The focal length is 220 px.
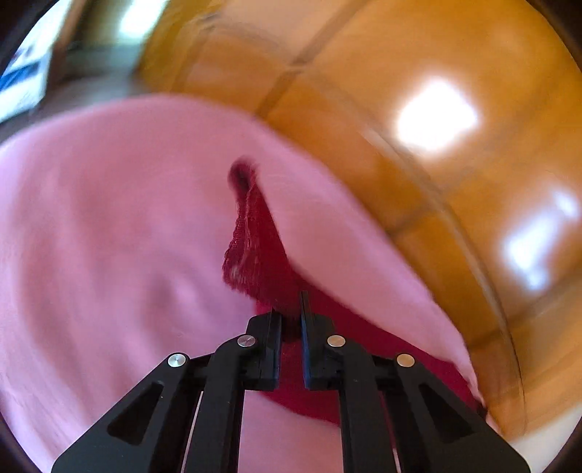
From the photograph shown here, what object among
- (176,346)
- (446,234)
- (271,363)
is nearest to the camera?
(271,363)

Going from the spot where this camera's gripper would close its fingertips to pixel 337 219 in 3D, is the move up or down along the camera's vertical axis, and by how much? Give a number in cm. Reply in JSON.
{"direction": "up", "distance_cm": 7.0}

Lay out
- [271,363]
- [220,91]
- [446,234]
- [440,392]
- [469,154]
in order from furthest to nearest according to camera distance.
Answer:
[220,91] → [446,234] → [469,154] → [271,363] → [440,392]

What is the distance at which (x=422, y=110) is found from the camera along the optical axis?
0.995ft

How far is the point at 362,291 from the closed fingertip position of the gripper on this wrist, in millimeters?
174

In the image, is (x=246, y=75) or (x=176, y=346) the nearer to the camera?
(x=176, y=346)

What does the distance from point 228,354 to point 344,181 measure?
42.3cm

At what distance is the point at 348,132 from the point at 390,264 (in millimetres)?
264

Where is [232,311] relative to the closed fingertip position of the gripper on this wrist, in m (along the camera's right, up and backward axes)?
(-0.046, -0.020, -0.035)

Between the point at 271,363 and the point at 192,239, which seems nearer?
the point at 271,363

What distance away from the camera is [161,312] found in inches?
5.48

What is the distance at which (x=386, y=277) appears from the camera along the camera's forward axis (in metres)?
0.333

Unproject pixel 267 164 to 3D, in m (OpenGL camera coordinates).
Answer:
(-0.036, 0.114, -0.314)

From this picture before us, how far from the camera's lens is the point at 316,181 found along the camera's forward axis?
0.382m

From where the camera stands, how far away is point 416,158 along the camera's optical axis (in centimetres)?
34.8

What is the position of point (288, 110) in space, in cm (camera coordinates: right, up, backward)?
(-0.7, 28.7, -42.5)

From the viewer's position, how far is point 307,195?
331 millimetres

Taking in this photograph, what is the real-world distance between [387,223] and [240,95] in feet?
1.518

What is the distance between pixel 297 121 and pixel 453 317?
22.71 inches

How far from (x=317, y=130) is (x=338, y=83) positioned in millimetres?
112

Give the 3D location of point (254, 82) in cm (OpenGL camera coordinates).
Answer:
(-8.9, 38.1, -43.0)

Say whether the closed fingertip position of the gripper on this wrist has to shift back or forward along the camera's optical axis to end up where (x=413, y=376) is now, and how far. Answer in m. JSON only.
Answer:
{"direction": "back", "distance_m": 0.074}

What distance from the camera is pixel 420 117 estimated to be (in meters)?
0.311

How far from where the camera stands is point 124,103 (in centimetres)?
18.2

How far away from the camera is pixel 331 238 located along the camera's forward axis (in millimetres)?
298

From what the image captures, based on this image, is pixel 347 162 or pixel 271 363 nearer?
pixel 271 363

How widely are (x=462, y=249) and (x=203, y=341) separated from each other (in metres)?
0.471
